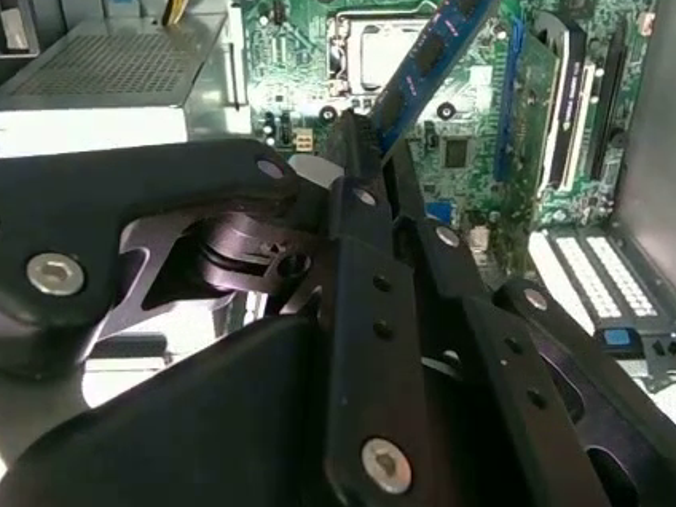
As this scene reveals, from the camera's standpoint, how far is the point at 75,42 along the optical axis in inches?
12.75

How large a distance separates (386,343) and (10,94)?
0.233 m

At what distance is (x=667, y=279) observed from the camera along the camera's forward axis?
384 mm

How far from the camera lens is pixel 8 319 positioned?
2.69 inches

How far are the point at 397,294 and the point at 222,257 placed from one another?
0.034 meters

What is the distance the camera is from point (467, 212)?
436 mm

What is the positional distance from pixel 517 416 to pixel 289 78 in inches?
12.91

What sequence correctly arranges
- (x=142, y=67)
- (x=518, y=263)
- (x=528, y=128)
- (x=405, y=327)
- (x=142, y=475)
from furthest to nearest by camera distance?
(x=518, y=263) > (x=528, y=128) > (x=142, y=67) > (x=405, y=327) > (x=142, y=475)

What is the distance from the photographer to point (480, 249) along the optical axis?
1.384 feet

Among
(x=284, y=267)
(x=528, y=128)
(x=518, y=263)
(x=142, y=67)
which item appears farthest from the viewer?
(x=518, y=263)

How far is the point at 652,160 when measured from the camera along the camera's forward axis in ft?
1.268

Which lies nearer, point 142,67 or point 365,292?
point 365,292

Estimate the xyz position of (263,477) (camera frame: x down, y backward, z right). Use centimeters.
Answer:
(2.4, -6.9, -0.8)

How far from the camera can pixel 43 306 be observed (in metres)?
0.070

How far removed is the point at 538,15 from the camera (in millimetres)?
337

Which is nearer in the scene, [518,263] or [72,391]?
[72,391]

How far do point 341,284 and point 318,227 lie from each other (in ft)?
0.097

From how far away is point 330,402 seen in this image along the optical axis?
7.3 centimetres

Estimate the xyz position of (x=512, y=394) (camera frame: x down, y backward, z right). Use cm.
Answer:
(1.9, -8.8, 2.3)

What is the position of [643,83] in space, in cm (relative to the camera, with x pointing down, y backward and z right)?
(-10.5, -38.7, 19.0)

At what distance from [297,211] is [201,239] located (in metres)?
0.020

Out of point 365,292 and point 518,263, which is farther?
point 518,263
